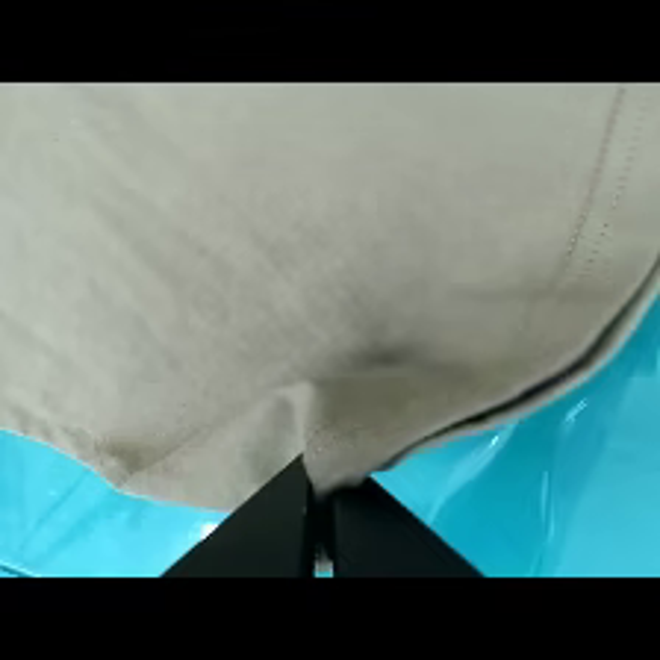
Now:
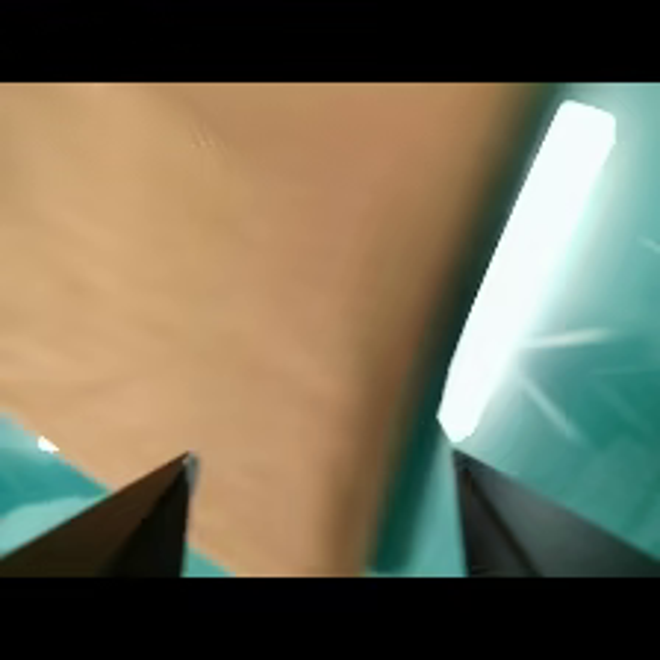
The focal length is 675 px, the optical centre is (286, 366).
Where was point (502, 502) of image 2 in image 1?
on the gripper
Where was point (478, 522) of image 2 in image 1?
on the gripper
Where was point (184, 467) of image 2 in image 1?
on the gripper
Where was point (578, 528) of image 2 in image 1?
on the gripper
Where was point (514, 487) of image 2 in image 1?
on the gripper
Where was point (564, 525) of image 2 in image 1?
on the gripper
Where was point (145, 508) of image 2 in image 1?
on the gripper
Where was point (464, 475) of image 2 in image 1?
on the gripper
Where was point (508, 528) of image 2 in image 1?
on the gripper
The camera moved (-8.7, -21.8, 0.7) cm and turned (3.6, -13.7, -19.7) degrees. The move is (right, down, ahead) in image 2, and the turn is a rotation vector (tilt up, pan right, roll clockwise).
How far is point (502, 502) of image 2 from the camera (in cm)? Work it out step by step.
Match in image 1: it moves with the camera, so can't triangulate
Estimated depth ≈ 13.3 cm
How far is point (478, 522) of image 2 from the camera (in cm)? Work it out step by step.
Match in image 1: it moves with the camera, so can't triangulate
Estimated depth ≈ 14.3 cm
